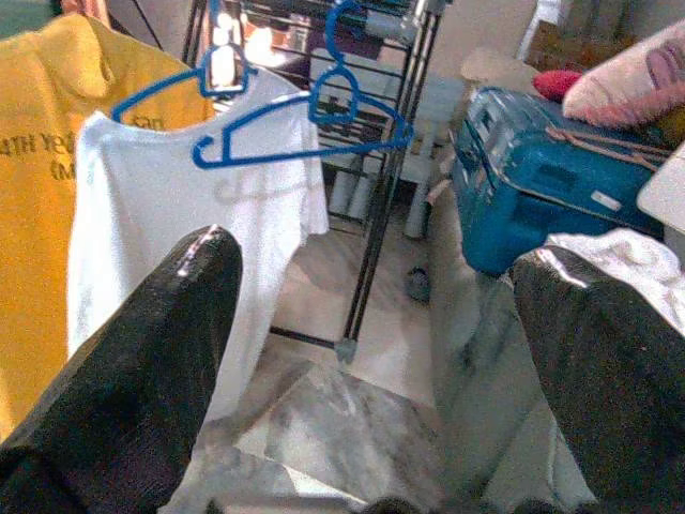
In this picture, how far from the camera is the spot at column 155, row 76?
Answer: roughly 59 cm
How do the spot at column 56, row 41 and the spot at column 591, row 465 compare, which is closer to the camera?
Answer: the spot at column 591, row 465
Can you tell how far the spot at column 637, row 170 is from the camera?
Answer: roughly 75 cm
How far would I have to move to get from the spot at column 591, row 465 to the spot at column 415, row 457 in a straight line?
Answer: roughly 101 cm
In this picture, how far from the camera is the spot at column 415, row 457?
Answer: roughly 98 cm
